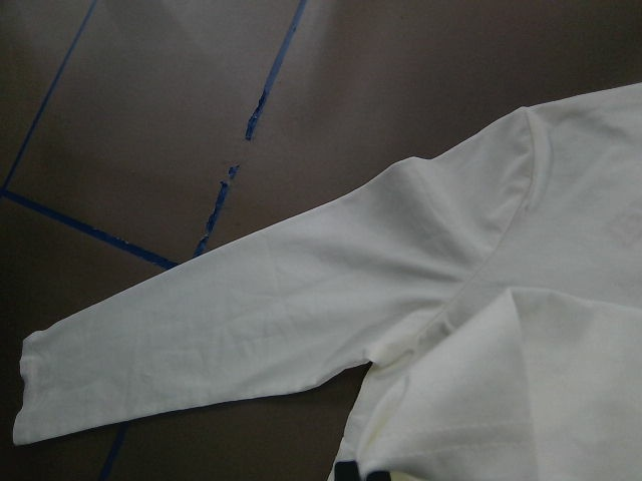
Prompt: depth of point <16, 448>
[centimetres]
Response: Depth: 49 cm.

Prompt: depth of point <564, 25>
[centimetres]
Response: Depth: 35 cm.

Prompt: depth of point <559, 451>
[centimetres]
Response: Depth: 27 cm.

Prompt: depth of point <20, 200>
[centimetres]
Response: Depth: 63 cm.

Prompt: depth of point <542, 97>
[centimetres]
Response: Depth: 34 cm.

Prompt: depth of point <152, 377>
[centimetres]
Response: Depth: 43 cm.

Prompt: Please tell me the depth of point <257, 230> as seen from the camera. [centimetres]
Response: Somewhere near 42 cm.

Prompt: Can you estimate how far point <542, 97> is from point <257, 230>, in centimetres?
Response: Roughly 25 cm.

